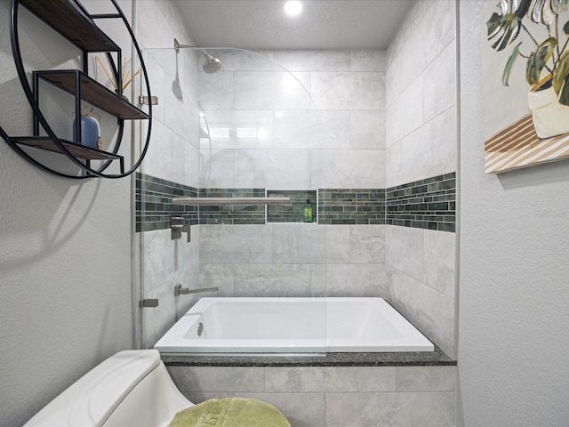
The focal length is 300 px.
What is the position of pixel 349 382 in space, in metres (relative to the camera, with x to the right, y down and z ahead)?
(0.32, 0.82, 1.45)

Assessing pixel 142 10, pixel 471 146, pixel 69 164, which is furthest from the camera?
pixel 142 10

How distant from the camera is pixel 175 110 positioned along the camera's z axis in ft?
5.42

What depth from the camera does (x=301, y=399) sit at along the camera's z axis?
1450mm

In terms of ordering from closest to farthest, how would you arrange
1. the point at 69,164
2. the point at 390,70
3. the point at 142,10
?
the point at 69,164, the point at 142,10, the point at 390,70

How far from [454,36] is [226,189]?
1404 mm

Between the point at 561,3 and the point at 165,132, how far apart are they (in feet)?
5.46

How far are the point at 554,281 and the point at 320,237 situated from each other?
3.30 feet

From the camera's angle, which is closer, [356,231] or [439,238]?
[439,238]

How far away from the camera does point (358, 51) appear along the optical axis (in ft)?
8.22

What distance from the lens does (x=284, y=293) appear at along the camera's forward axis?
167 cm

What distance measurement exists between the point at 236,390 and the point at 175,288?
0.63 m

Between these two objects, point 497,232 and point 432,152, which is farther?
point 432,152

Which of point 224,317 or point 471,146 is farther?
point 224,317

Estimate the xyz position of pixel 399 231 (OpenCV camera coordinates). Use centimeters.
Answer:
(86, 14, 222)

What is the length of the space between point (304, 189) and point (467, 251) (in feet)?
2.80

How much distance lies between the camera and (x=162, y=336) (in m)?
1.63

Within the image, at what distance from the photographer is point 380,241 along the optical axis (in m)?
2.52

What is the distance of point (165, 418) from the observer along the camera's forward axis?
1229mm

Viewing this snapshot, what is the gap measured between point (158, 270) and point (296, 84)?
51.2 inches

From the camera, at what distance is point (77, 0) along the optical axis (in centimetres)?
100

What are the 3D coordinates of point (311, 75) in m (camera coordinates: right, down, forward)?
(0.23, -1.17, 2.51)

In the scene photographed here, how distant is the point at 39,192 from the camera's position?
0.94m
